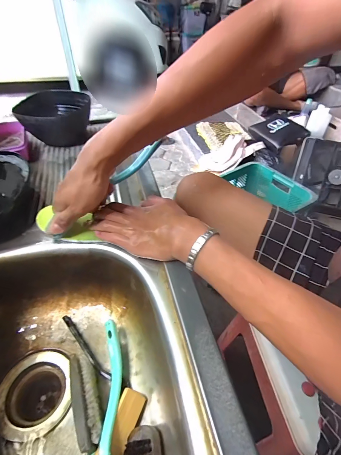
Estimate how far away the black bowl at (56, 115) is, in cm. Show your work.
Edges: (11, 111), (90, 111)
Physical size ≈ 19.4 cm
Size in the image = 90 − 11 = 79 px
Focal length ≈ 250 px
Distance = focal length × physical size / size in the image = 250 × 19.4 / 79 = 61.4 cm
